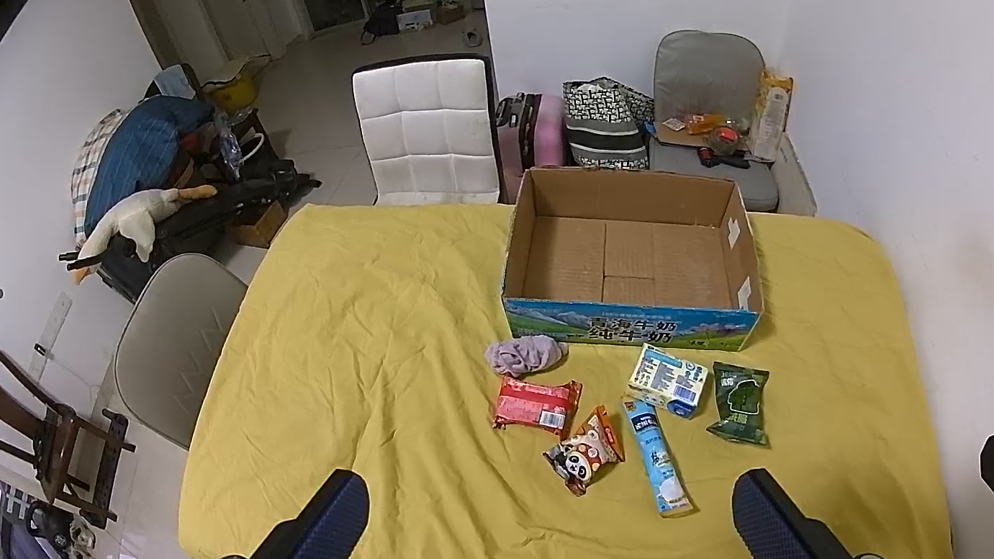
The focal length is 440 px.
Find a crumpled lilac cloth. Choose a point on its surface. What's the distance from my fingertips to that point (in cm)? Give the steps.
Where the fingertips would meet: pixel (549, 456), depth: about 13.1 cm
Crumpled lilac cloth: pixel (523, 355), depth: about 55.7 cm
Ahead = object depth - fingertip depth = 55.7 - 13.1 = 42.6 cm
Right of the fingertips: about -3.4 cm
Down from the fingertips: about -1.7 cm
Straight-line distance = sqrt(ahead^2 + right^2 + down^2) = sqrt(42.6^2 + (-3.4)^2 + (-1.7)^2) = 42.8 cm
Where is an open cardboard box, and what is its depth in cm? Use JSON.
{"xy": [630, 263], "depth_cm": 66.1}
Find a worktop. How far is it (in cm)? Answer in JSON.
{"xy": [374, 313], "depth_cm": 64.1}
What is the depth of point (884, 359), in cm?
52.1
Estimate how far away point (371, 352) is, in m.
0.609
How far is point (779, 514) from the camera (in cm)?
9.0
